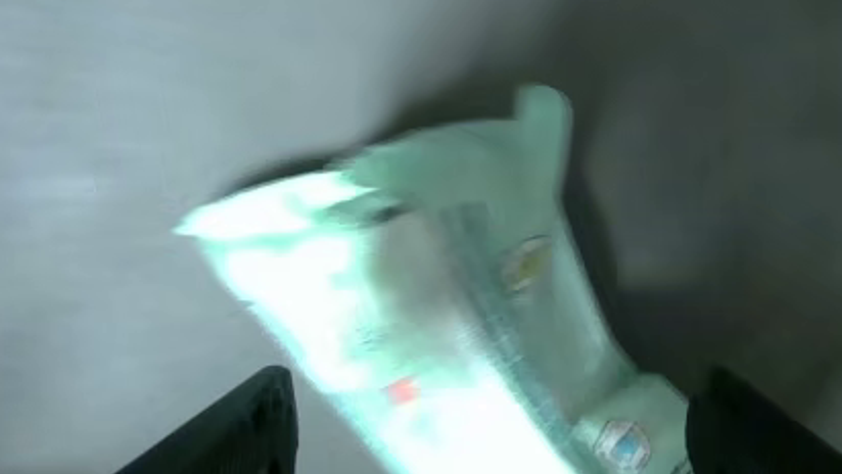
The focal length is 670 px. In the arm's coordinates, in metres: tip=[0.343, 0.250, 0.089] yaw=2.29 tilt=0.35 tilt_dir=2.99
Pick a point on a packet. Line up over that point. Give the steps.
Packet: pixel (444, 342)
Going straight down, the gripper lands at: (442, 313)
Gap right in the image ≈ 0.000 m
Gap up in the image ≈ -0.006 m
Image right, in the arm's axes = (cos(yaw), sin(yaw)) = (cos(2.29), sin(2.29)) = (-0.659, 0.752)
Image up, in the arm's axes = (-sin(yaw), cos(yaw)) = (-0.752, -0.659)
Move = gap right × image right + gap up × image up = 0.000 × (-0.659, 0.752) + (-0.006) × (-0.752, -0.659) = (0.005, 0.004) m
Target = tip + move = (0.343, 0.250) + (0.005, 0.004) = (0.348, 0.254) m
Length of the move = √(0.005² + 0.004²) = 0.006 m
Lined up already (within 0.02 m)? 0.006 < 0.02, so yes
